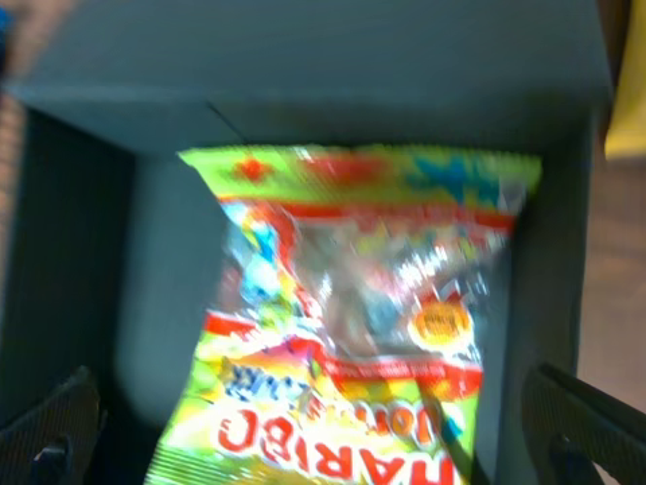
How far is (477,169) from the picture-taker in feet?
0.55

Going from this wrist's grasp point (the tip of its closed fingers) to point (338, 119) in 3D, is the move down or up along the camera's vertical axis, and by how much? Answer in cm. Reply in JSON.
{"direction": "up", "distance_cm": 7.7}

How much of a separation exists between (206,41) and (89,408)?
4.90 inches

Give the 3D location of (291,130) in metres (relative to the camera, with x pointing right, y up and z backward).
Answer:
(-0.012, 0.043, -0.167)

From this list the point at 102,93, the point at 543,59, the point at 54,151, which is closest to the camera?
the point at 543,59

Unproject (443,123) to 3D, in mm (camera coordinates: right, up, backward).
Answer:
(40, 40, -148)

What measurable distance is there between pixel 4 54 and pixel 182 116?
18.4 centimetres

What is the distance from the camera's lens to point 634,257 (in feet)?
0.63

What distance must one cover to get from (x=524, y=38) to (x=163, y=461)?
0.21 metres

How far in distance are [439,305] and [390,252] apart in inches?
1.19

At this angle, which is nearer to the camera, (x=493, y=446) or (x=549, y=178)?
(x=549, y=178)

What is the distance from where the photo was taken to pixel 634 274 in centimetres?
19.2

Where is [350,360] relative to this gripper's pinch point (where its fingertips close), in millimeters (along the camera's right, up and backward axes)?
(16, -15, -90)

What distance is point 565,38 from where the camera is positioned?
0.13m

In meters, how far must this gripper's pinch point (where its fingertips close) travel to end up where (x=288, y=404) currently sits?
0.10

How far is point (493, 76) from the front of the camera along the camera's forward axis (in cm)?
12.8

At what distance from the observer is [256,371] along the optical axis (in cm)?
19.3

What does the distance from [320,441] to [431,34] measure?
0.16m

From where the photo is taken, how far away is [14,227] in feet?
0.52

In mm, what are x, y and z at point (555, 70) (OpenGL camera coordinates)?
(66, 49, -126)

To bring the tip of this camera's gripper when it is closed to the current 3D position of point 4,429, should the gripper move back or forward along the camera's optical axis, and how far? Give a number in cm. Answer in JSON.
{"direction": "back", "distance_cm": 2.9}

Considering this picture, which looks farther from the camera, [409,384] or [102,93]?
[409,384]

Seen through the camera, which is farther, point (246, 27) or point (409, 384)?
point (409, 384)

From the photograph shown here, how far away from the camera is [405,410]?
180 millimetres

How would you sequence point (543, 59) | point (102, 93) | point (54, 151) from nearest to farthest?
point (543, 59)
point (102, 93)
point (54, 151)

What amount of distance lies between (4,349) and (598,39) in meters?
0.23

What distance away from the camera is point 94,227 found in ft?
0.67
